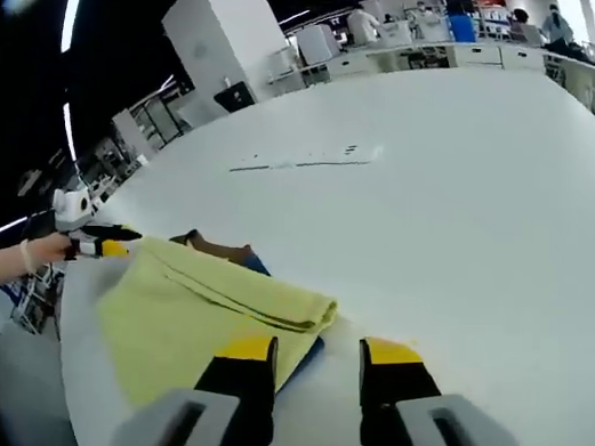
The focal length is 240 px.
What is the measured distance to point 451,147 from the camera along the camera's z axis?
245 millimetres

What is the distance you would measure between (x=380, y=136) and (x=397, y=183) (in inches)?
5.09

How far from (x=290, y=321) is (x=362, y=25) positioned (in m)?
3.179

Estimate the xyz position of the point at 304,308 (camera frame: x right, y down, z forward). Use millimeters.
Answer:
(4, 58, 156)

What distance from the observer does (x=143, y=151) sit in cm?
482.3

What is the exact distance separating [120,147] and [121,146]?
3.9 cm

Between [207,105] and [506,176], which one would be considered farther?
[207,105]

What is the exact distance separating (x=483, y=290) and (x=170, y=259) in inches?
12.93

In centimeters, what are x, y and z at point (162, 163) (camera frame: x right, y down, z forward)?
(-65.2, -28.4, 101.0)

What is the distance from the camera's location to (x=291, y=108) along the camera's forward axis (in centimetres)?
69.1

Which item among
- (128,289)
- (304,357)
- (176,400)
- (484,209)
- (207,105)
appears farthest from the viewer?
(207,105)

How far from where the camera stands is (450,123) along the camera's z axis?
28.8 centimetres

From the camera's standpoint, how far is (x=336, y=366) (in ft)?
0.427

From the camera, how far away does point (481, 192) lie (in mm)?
178

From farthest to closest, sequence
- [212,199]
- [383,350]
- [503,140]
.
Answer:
1. [212,199]
2. [503,140]
3. [383,350]

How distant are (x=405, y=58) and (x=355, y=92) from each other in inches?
144.17

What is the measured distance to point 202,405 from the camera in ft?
0.173

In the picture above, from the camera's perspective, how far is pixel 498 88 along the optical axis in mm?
331

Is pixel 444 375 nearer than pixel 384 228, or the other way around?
pixel 444 375

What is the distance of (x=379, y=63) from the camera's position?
6.176ft

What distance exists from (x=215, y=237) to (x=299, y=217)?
0.387 ft

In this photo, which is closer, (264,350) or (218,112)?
(264,350)

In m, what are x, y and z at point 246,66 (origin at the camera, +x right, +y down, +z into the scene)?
(-0.604, -1.742, 2.249)
